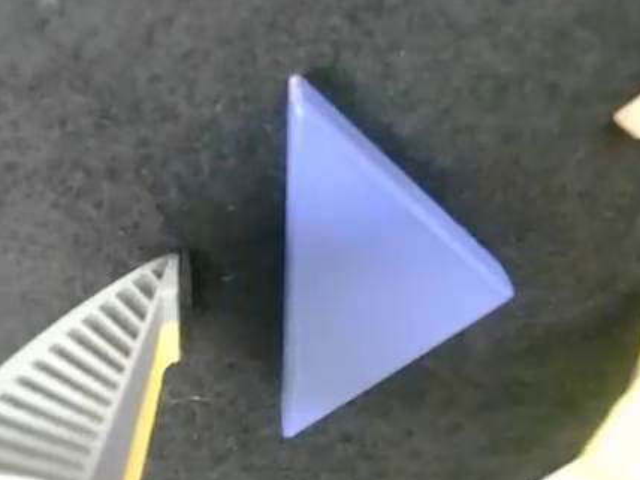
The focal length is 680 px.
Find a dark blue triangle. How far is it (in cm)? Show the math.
Position in the image: (364, 266)
Edge pixels: (285, 256), (496, 259)
Size in the image = sqrt((496 - 285)^2 + (259 - 256)^2) = 211 px
True size ≈ 3.2 cm
Depth = focal length * true size / size in the image = 680 * 3.2 / 211 = 10.3 cm
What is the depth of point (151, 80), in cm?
9.4
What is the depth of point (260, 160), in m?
0.099
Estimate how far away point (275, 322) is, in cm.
11.5
